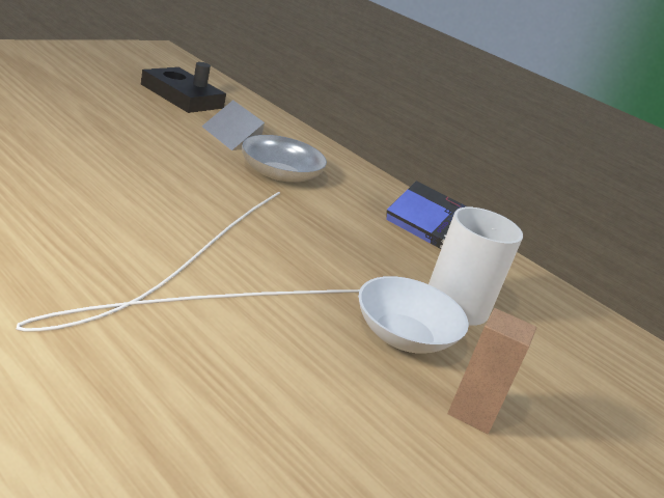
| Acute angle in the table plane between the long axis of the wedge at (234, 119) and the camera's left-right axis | 50° |
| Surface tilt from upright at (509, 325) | 90° |
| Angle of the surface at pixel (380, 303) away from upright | 46° |
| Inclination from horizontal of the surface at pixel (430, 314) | 44° |
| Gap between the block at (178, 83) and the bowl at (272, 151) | 0.162 m |
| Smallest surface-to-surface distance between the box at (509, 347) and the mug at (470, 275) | 0.126 m |
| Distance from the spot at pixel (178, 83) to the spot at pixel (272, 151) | 0.238 m |
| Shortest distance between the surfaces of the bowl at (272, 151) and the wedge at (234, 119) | 0.020 m |
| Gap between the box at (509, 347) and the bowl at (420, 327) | 0.034 m |
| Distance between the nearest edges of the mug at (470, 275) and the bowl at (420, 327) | 0.011 m |
